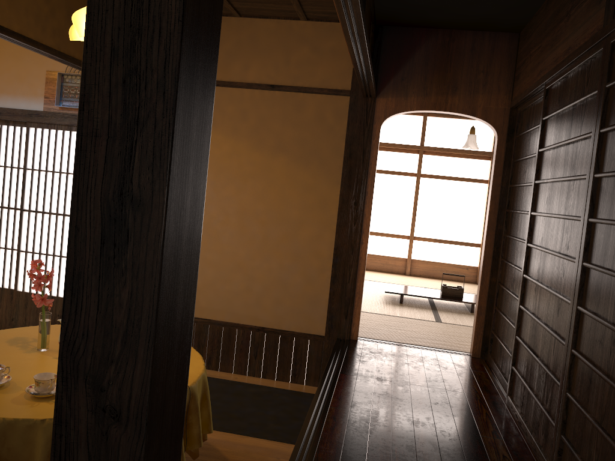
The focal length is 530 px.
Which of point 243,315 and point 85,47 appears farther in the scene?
point 243,315

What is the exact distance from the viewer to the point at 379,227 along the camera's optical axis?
12.6 meters

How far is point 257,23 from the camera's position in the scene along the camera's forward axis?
4471mm

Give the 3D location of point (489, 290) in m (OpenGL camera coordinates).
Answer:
(1.45, -0.60, -4.24)

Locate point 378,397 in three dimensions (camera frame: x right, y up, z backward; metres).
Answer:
(0.43, -1.10, -3.23)

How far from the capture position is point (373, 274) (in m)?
8.28

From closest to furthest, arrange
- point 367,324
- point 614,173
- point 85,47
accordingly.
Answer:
point 85,47, point 614,173, point 367,324

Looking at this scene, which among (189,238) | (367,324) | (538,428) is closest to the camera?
(189,238)

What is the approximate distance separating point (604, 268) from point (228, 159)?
3.15 m

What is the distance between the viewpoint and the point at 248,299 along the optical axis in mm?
4561

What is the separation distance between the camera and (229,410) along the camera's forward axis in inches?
151

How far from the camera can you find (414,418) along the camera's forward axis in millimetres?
2965

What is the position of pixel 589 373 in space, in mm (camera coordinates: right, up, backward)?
(1140, -639, -2152)

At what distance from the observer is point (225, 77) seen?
4529 mm

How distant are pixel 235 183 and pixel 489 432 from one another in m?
2.72

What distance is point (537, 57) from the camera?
3497 millimetres

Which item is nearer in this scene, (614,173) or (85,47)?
(85,47)

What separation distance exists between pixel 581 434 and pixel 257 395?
2560 mm

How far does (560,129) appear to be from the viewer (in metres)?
2.90

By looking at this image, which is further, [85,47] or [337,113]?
[337,113]

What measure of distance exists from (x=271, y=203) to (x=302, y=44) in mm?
1348

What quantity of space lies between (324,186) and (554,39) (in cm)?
200

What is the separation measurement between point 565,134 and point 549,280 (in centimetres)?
77
